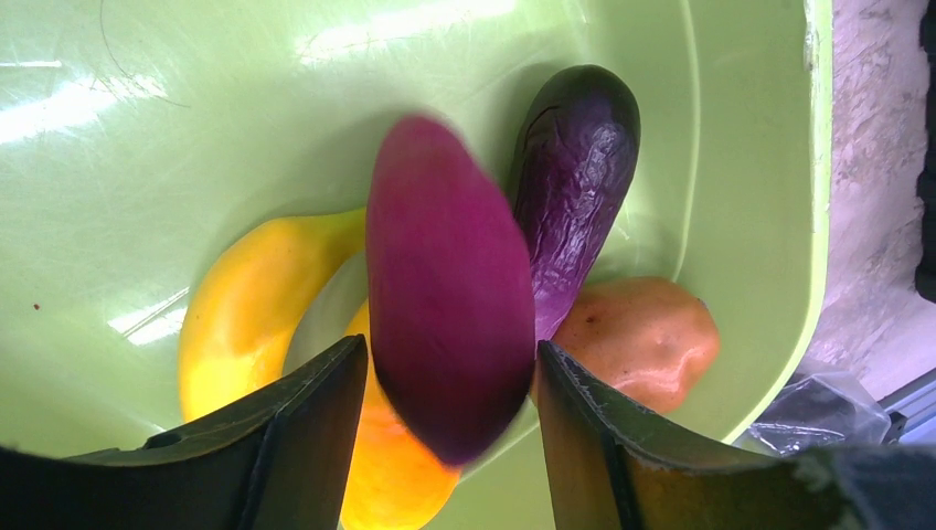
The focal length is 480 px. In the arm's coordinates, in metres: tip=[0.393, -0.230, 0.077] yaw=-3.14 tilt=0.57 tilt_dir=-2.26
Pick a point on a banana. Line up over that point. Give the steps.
Banana: pixel (264, 281)
Going straight down, the gripper lands at: (450, 345)
Error right in the image ≈ -0.051 m
Error up in the image ≈ 0.017 m
Image right, in the arm's axes = (cos(yaw), sin(yaw)) = (cos(-3.14), sin(-3.14)) = (-1.000, -0.002)
Image up, in the arm's axes = (-sin(yaw), cos(yaw)) = (0.002, -1.000)
Move = error right × image right + error up × image up = -0.051 × (-1.000, -0.002) + 0.017 × (0.002, -1.000) = (0.051, -0.017) m
Goal = tip + move = (0.393, -0.230) + (0.051, -0.017) = (0.444, -0.247) m
Distance to move = √(0.051² + (-0.017)²) = 0.054 m
Lined up before moving (within 0.02 m)? 0.054 ≥ 0.02, so no
